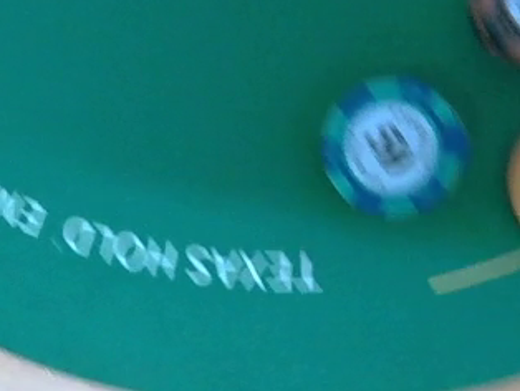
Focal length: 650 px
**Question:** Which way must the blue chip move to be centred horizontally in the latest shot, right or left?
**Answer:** left

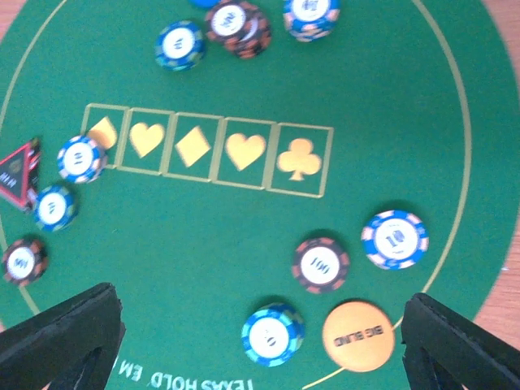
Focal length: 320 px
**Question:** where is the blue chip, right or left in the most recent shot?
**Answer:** right

